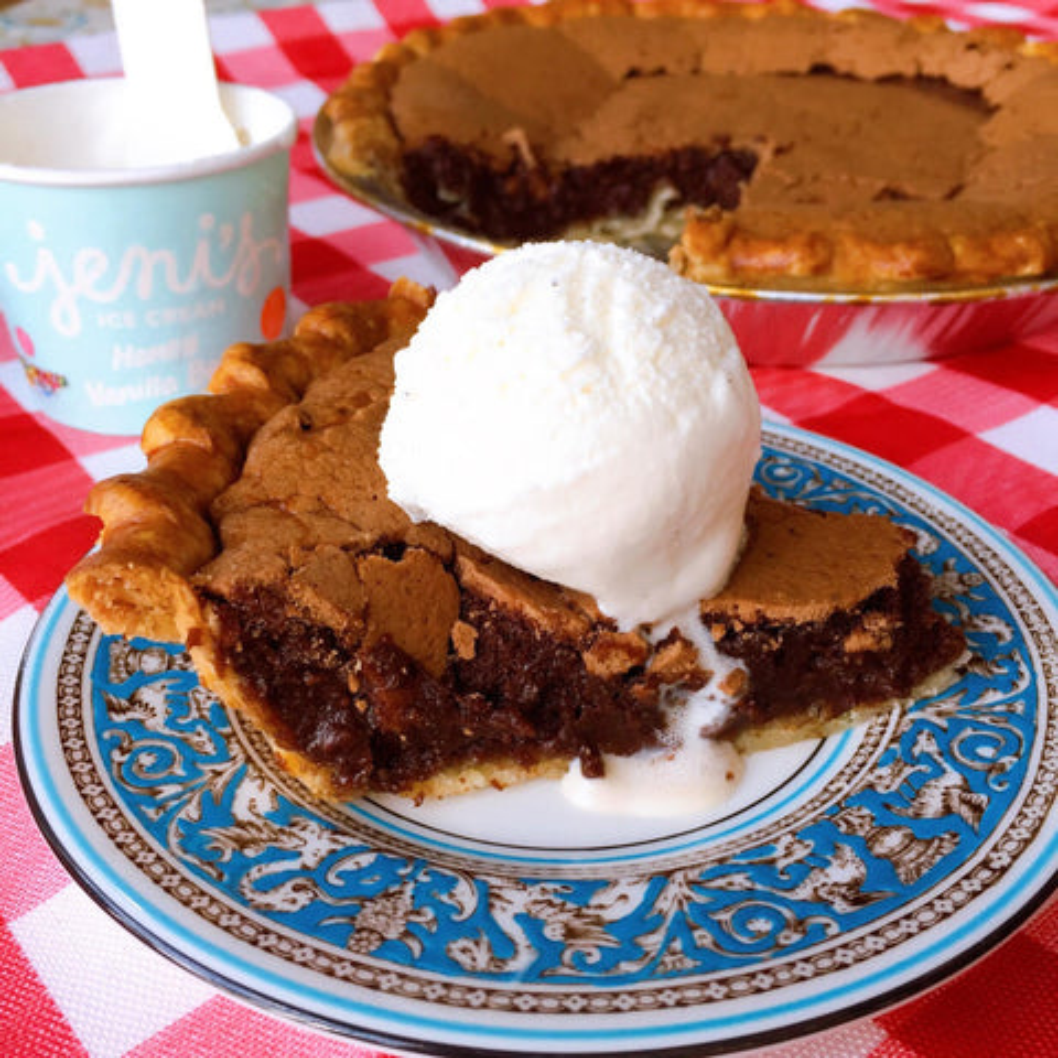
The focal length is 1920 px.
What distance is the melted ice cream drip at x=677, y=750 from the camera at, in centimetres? Looks like 27.8 centimetres.
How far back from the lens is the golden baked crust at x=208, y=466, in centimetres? It's 28.3 centimetres away.
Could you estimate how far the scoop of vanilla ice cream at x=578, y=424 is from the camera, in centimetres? 25.9 centimetres from the camera.
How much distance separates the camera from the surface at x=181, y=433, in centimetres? I'd say 28.7 centimetres.
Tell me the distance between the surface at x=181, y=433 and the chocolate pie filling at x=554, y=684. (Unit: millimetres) The distance is about 67 millimetres.
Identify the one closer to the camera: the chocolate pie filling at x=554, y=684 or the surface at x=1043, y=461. The chocolate pie filling at x=554, y=684, by the look of it.
